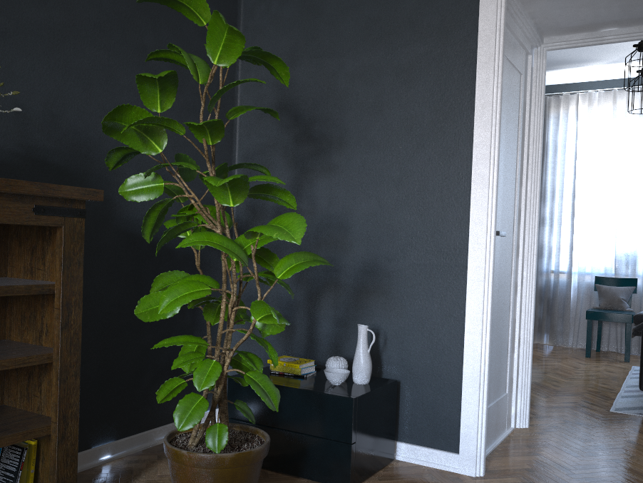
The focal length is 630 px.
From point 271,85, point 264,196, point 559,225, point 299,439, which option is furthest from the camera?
point 559,225

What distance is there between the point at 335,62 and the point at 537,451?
2238 mm

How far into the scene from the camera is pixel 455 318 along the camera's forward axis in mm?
2908

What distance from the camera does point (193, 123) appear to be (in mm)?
2067

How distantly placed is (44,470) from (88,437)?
20.5 inches

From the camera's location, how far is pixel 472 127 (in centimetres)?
290

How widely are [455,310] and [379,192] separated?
2.23 feet

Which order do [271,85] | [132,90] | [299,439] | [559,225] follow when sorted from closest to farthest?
1. [299,439]
2. [132,90]
3. [271,85]
4. [559,225]

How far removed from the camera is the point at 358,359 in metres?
2.83

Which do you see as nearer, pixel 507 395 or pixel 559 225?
pixel 507 395

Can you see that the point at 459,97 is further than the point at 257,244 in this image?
Yes

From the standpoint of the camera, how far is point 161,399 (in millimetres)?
2254

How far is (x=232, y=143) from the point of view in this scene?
3.54 meters

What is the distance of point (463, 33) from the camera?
2.93 m

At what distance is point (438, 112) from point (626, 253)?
15.2 feet

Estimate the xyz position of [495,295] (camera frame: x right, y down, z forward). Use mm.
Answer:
(888, 277, 3226)

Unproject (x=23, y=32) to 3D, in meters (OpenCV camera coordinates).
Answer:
(-1.13, -0.79, 2.42)

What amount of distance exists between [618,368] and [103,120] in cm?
523

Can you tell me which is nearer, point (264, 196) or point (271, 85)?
point (264, 196)

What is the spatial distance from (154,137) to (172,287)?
547 mm

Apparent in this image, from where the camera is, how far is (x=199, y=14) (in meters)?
2.32

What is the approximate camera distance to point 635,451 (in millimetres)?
3287

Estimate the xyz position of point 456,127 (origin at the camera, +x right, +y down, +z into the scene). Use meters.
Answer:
(0.62, -0.52, 2.93)
